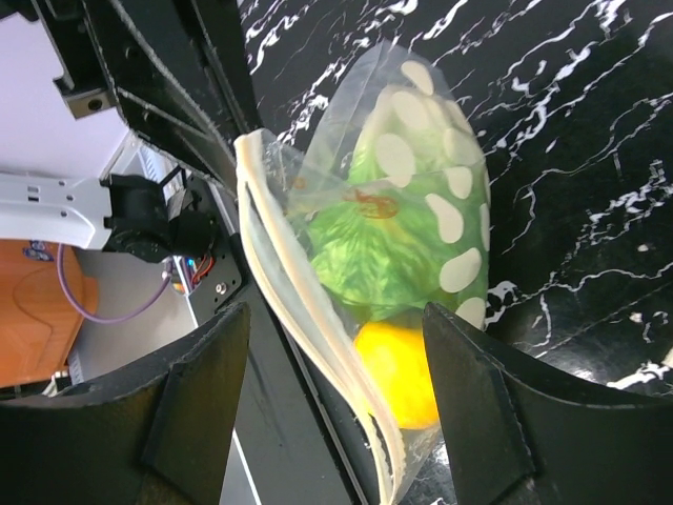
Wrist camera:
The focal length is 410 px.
On the horizontal interval spanning the centers of the yellow plastic lemon seen at [398, 368] and the pale zip strip seen at [267, 285], which end, right or left, is the yellow plastic lemon seen at [398, 368] at?
(A) right (B) left
Answer:
(A) right
With a dark bar growing down from the image's top, would the yellow plastic lemon seen at [398, 368] stay uncovered longer than the pale zip strip seen at [267, 285]?
(A) no (B) yes
Answer:
(B) yes
Looking from the camera, where would a wedge on the yellow plastic lemon seen at [398, 368] stop it from drifting sideways into the pale zip strip seen at [267, 285], left or right?
(A) left (B) right
Answer:
(A) left
If you scatter-plot the objects' pixel coordinates on matplotlib's default y-up axes without inverting them, which of the pale zip strip seen at [267, 285] or the yellow plastic lemon seen at [398, 368] is plotted higher?
(A) the pale zip strip (B) the yellow plastic lemon
Answer:
(B) the yellow plastic lemon
